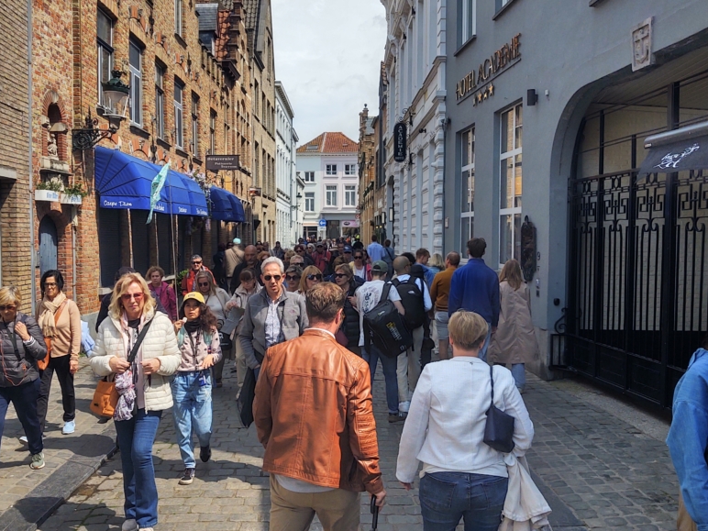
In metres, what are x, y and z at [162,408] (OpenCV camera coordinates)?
(-1.28, 0.96, 4.44)

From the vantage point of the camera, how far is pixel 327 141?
3057 inches

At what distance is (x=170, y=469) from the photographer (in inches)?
233

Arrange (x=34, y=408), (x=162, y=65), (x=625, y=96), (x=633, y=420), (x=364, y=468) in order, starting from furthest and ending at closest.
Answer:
(x=162, y=65)
(x=625, y=96)
(x=633, y=420)
(x=34, y=408)
(x=364, y=468)

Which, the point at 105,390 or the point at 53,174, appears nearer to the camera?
the point at 105,390

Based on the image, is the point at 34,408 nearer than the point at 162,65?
Yes

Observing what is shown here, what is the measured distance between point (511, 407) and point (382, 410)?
495cm

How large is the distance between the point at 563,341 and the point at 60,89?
868 centimetres

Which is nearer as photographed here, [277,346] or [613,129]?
[277,346]

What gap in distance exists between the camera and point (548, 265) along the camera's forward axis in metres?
9.26

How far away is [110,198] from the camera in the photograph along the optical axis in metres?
12.2

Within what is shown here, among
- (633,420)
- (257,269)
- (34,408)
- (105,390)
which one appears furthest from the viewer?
(257,269)

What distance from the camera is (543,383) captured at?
30.2 feet

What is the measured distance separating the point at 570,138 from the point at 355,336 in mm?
4301

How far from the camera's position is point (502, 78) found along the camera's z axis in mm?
11368

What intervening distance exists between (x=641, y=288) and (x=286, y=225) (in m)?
47.4

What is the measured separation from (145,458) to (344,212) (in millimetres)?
73204

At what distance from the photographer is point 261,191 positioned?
123 feet

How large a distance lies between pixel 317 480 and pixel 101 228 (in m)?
11.1

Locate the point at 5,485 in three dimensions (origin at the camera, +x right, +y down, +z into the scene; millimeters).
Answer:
(-2806, 1771, 5262)

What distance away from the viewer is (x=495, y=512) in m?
3.19

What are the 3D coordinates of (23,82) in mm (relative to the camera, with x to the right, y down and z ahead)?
(-4788, -2645, 9492)

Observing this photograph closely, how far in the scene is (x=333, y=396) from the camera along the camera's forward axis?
3.05 m
